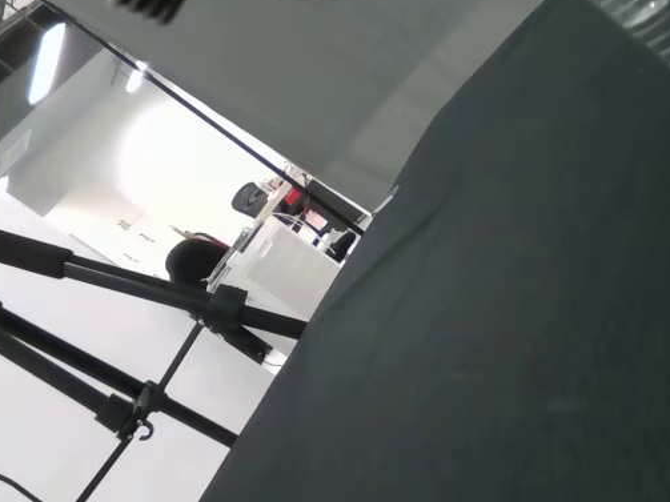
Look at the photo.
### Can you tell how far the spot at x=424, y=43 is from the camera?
198.8 centimeters

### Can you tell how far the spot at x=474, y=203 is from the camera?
49.9 centimeters

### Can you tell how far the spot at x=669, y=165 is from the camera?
28.3 centimeters

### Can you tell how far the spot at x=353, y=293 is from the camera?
66.2 centimeters

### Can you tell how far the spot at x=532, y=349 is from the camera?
28.5 centimeters

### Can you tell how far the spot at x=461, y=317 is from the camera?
37.7 centimeters

